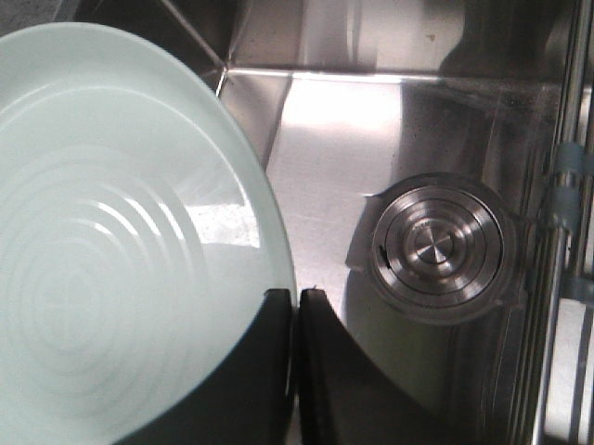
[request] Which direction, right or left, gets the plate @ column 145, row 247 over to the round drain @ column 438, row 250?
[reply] Right.
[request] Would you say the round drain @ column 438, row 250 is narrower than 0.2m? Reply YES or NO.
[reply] YES.
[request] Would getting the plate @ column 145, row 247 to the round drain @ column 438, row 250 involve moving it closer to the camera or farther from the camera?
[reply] Farther.
